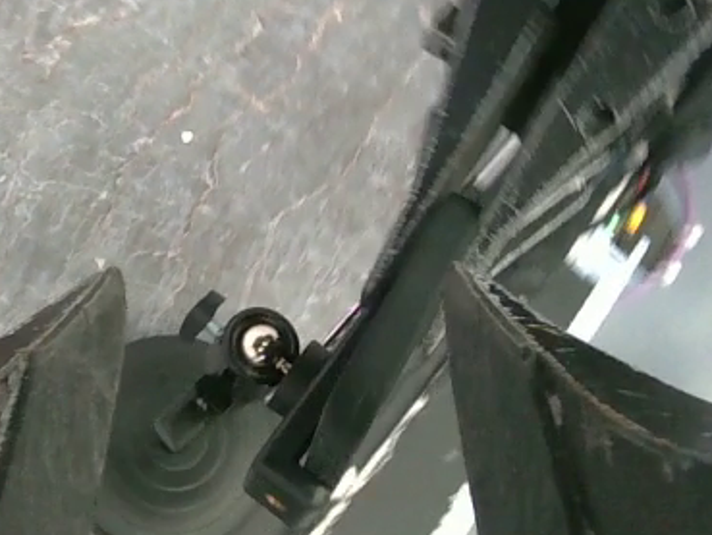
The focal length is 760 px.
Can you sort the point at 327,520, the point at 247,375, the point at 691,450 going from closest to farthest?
the point at 691,450, the point at 247,375, the point at 327,520

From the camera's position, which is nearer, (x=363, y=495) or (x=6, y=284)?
(x=6, y=284)

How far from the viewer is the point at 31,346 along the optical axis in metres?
0.100

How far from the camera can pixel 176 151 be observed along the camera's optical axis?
0.456 m

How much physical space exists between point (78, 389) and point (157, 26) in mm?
415

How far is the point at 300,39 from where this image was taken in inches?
20.43

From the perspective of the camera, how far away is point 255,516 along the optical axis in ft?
1.332

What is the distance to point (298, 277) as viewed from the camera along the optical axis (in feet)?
1.513

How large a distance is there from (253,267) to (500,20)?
0.292 m

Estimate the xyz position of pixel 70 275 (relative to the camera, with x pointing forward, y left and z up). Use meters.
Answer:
(0.409, 0.158, -0.004)

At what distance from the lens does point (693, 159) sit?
1.510 ft

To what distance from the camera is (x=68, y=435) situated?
109 mm

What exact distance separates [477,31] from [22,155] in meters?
0.321

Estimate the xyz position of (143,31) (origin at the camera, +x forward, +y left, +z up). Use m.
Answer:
(0.473, 0.139, 0.153)

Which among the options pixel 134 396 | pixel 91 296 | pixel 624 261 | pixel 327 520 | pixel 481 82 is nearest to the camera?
pixel 91 296

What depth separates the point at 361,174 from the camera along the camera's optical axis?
502 millimetres

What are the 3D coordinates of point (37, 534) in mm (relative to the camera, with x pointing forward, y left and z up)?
(97, 41, -34)

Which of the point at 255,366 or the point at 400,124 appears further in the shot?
the point at 400,124

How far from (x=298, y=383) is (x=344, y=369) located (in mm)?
39

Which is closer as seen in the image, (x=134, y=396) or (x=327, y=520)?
(x=134, y=396)

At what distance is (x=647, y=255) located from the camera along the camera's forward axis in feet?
1.872

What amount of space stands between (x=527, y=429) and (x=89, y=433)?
0.223 feet

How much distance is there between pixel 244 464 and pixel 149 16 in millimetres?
289
